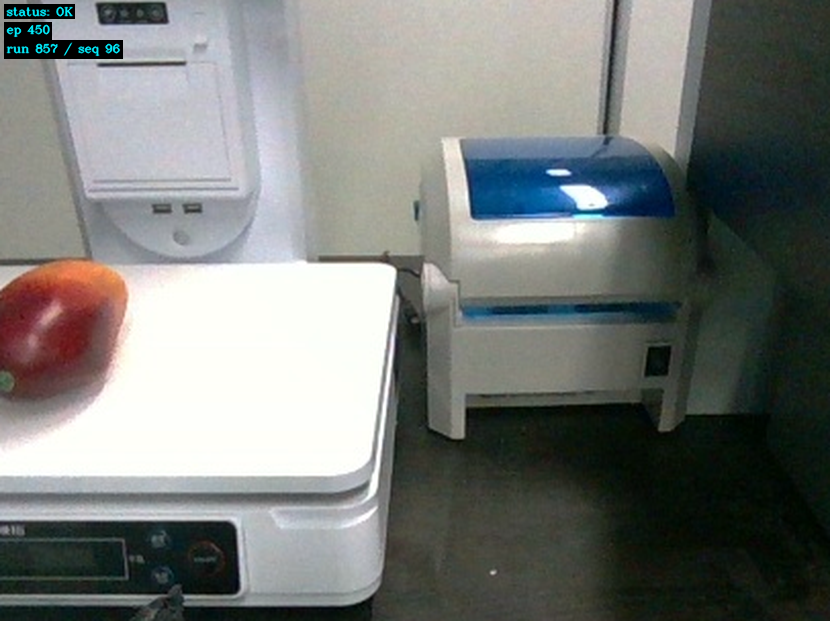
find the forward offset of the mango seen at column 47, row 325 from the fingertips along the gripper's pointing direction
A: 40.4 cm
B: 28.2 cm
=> B
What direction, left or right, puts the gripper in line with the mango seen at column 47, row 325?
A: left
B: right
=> A
